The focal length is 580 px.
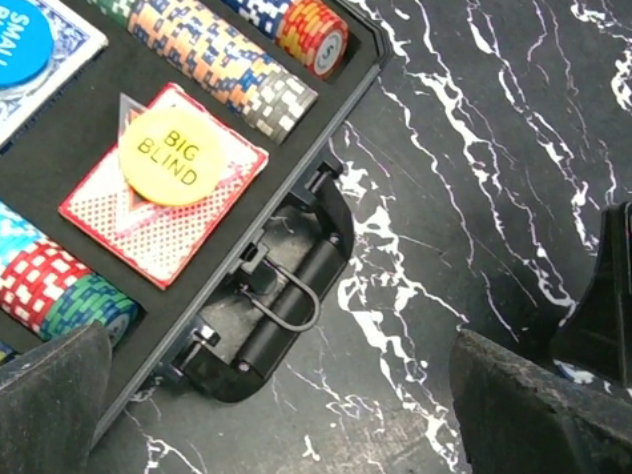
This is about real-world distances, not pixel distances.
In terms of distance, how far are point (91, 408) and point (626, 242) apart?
27.8cm

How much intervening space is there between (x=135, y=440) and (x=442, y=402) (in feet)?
0.625

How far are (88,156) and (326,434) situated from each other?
208 mm

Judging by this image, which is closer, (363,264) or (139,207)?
(139,207)

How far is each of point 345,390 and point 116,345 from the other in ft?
0.469

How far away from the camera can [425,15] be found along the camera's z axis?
44.1cm

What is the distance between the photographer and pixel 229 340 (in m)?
0.339

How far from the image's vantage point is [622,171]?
1.492 ft

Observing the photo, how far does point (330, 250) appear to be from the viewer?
0.347m

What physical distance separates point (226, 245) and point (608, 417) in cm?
23.4

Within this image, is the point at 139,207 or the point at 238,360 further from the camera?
the point at 238,360

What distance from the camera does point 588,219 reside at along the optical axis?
0.434 metres

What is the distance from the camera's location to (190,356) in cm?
28.7

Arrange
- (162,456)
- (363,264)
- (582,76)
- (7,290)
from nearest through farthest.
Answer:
(7,290) → (162,456) → (363,264) → (582,76)

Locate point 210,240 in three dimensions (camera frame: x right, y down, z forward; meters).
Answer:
(-0.055, 0.002, 0.300)

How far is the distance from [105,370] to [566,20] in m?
0.466

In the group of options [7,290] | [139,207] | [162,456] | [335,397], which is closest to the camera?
[7,290]

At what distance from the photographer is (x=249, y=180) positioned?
1.004ft

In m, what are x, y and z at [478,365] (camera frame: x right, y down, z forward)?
(0.036, 0.029, 0.129)

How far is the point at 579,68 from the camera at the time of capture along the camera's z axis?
0.469m

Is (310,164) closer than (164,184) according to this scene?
No

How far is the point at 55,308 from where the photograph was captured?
25.5cm

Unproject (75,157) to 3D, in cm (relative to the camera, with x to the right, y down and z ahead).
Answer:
(-12.3, -4.0, 29.0)
